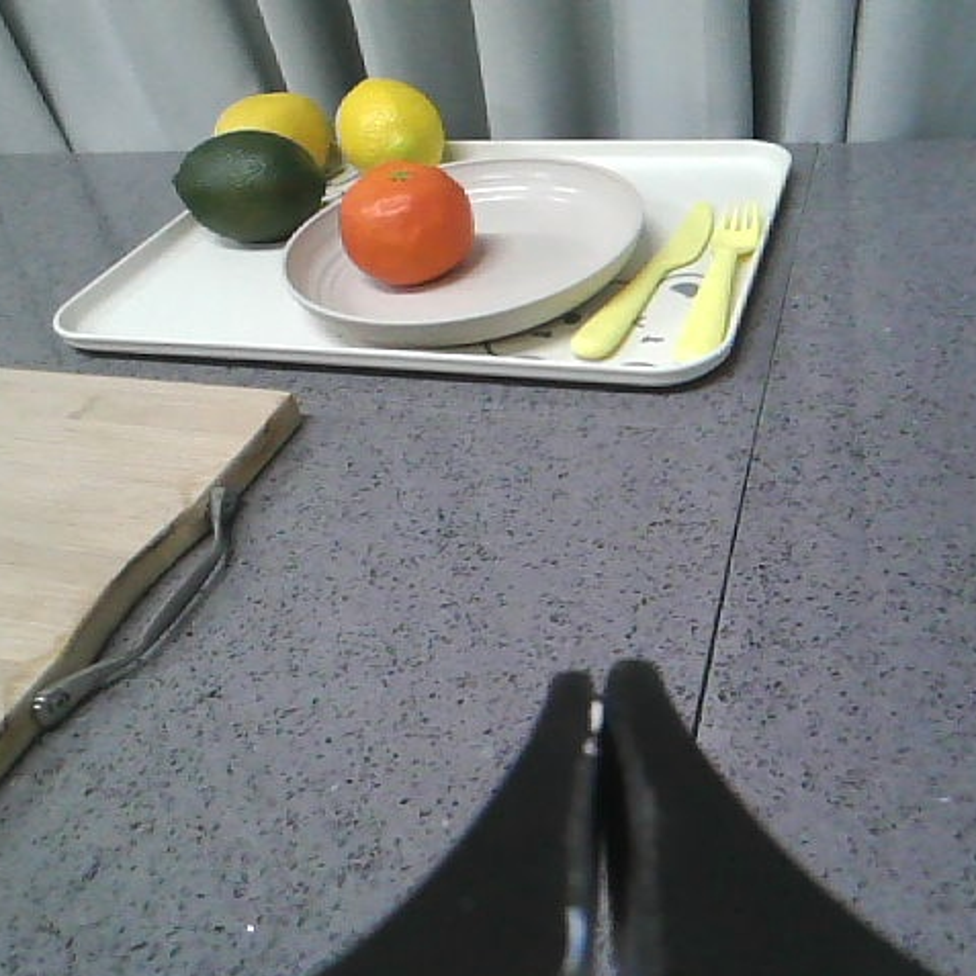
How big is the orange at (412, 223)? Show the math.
True span ≈ 7.0 cm
Endpoints: (340, 223), (473, 223)
Apparent span = 473 - 340 = 133 px
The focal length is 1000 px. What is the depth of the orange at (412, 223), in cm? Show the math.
Distance = focal length · true span / apparent span = 1000 · 7.0 / 133 = 52.6 cm
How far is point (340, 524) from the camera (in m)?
0.412
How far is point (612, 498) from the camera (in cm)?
40.6
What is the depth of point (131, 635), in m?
0.374
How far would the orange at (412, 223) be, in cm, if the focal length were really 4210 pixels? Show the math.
Distance = focal length · true span / apparent span = 4210 · 7.0 / 133 = 221.6 cm
